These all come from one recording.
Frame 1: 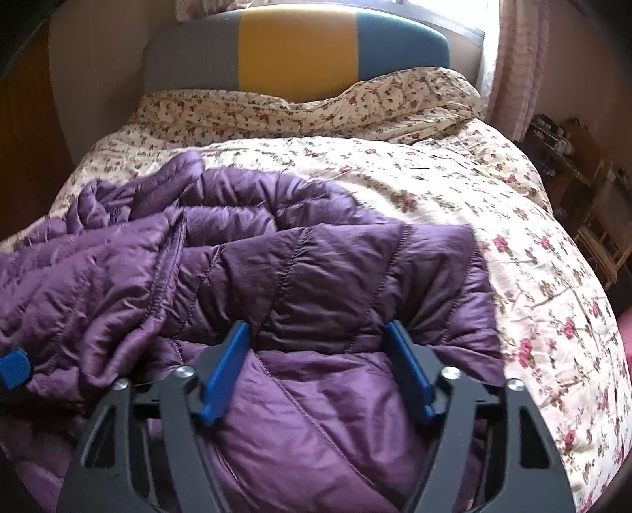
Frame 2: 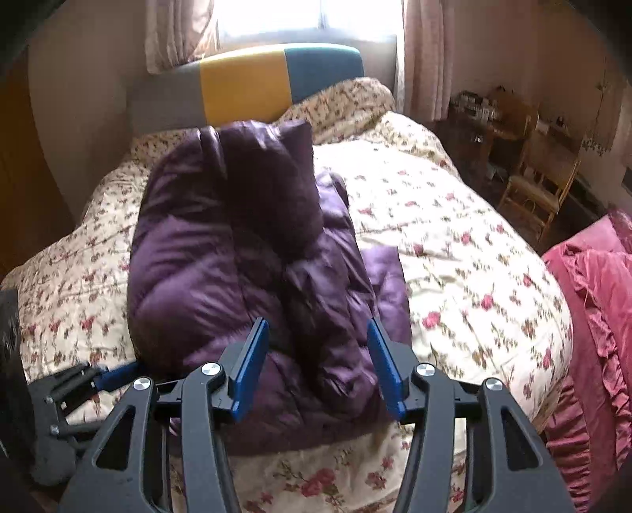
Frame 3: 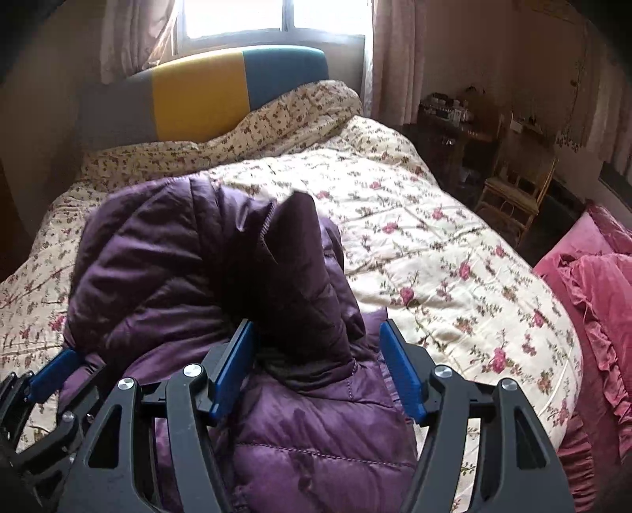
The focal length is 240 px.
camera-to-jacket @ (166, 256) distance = 4.4 in
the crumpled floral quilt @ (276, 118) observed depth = 32.7 in
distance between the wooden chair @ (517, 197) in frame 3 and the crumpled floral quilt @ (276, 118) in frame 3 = 47.9 in
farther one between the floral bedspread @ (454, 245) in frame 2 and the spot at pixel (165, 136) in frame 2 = the spot at pixel (165, 136) in frame 2
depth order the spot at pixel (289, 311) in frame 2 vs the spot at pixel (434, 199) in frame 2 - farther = the spot at pixel (434, 199) in frame 2
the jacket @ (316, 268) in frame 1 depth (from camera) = 4.7 in
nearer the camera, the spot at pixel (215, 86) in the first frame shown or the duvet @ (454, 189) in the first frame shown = the duvet @ (454, 189) in the first frame shown
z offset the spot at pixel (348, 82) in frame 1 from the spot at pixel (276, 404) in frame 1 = 20.6 in
